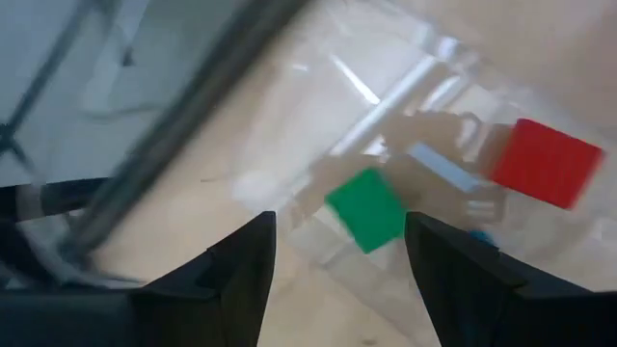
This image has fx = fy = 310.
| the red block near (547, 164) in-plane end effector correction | right 9.1 centimetres and up 1.5 centimetres |
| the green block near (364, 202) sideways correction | right 1.7 centimetres |
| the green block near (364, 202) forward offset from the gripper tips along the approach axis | 4.9 centimetres |
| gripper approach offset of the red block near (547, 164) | 3.1 centimetres |
